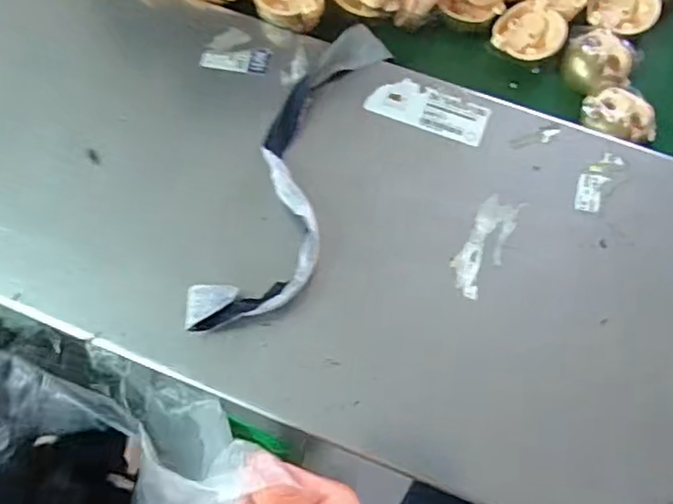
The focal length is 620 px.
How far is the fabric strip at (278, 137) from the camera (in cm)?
38.4
